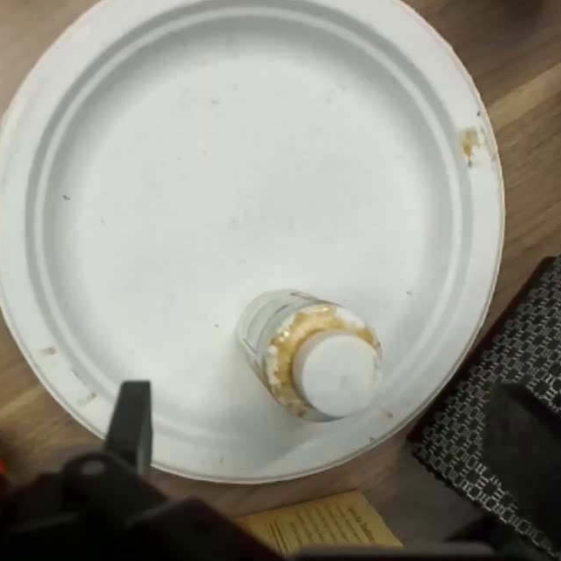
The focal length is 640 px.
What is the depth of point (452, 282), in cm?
28.0
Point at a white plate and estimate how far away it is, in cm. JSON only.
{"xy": [246, 145], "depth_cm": 27.8}
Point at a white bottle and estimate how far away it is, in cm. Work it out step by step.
Location: (307, 341)
Opposite edges: (289, 412), (326, 301)
Span in pixels = sqrt((326 - 289)**2 + (412 - 301)**2) = 117 px
True span ~ 3.9 cm
Distance from the camera = focal length * true span / span in pixels = 640 * 3.9 / 117 = 21.3 cm
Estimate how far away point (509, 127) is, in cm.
28.7
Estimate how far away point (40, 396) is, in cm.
29.0
